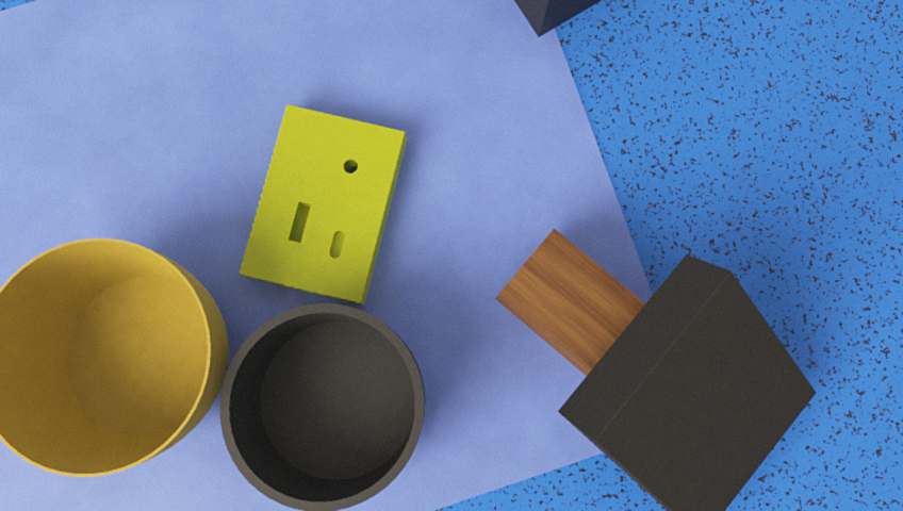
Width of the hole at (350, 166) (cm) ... 0.8
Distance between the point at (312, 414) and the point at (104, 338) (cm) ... 12.8
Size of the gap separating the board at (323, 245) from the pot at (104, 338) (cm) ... 1.9
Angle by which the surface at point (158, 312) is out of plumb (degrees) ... 90
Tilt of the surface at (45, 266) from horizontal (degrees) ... 87
